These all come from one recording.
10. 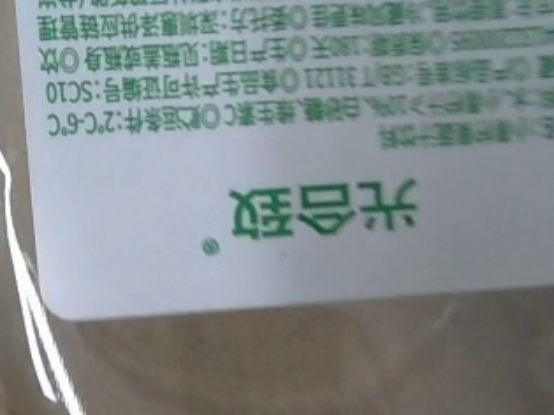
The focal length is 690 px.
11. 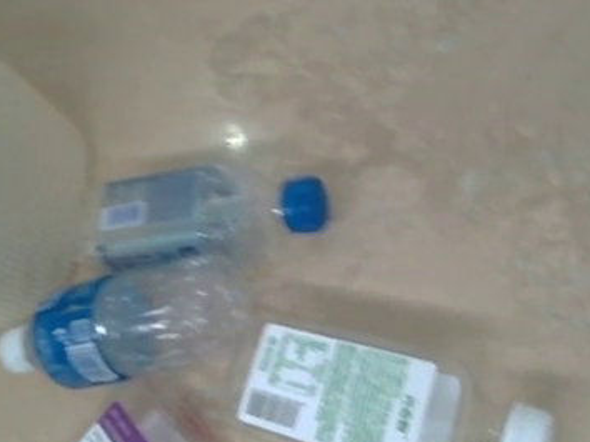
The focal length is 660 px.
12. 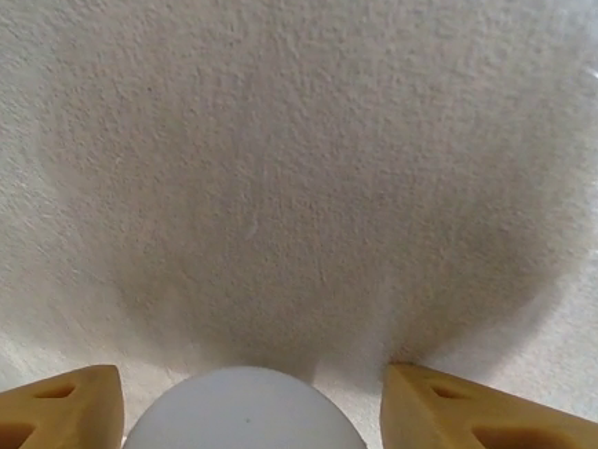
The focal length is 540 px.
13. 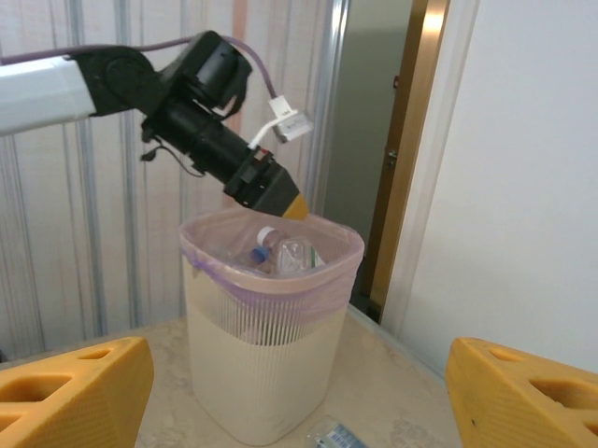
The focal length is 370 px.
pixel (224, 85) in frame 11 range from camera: 0.479m.
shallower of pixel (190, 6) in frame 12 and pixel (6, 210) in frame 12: Pixel (190, 6) in frame 12.
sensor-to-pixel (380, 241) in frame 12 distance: 0.069m.
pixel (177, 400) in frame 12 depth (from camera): 0.077m.
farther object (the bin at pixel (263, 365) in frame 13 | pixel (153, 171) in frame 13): Pixel (153, 171) in frame 13.
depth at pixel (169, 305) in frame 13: 0.894m.
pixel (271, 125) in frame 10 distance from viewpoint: 0.064m.
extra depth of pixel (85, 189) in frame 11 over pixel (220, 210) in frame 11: 0.110m.
